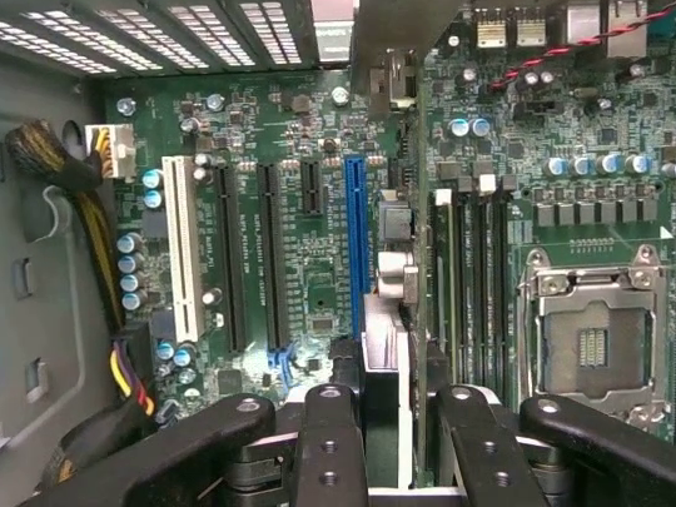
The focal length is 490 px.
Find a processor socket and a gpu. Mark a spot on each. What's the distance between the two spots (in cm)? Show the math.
Processor socket: at (596, 338), depth ≈ 24.5 cm
Gpu: at (389, 269), depth ≈ 13.0 cm
Difference across the image ≈ 12.1 cm
Depth difference = 24.5 - 13.0 = 11.5 cm
Distance = sqrt(difference across the image^2 + depth difference^2) = sqrt(12.1^2 + 11.5^2) = 16.7 cm
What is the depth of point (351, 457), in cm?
8.2
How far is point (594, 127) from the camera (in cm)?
23.7
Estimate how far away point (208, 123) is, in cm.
23.1
